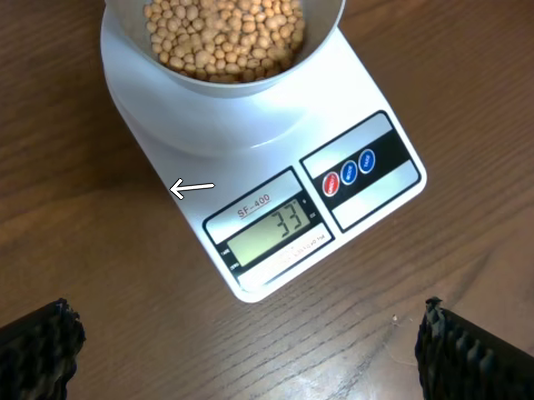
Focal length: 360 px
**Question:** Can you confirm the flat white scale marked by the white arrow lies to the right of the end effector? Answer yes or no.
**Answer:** no

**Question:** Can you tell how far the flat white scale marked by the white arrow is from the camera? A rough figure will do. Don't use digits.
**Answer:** twenty-two centimetres

